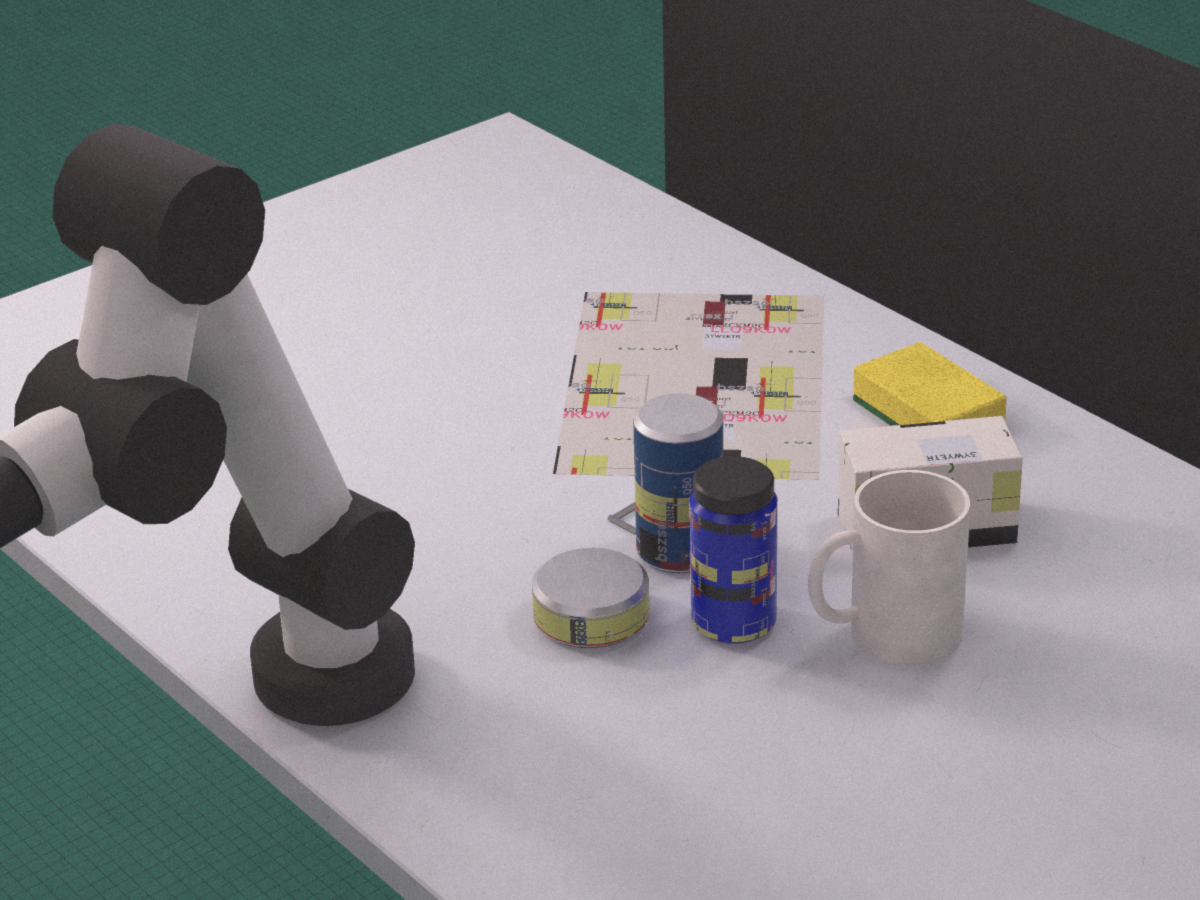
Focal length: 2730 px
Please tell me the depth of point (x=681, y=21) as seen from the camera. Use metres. Around 2.81 m
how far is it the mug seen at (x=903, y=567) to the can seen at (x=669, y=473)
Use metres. Around 0.20 m
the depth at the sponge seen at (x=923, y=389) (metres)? Around 2.19 m
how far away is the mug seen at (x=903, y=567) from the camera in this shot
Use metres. Around 1.89 m
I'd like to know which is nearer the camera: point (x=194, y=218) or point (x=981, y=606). Point (x=194, y=218)
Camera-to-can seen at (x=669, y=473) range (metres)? Around 1.99 m
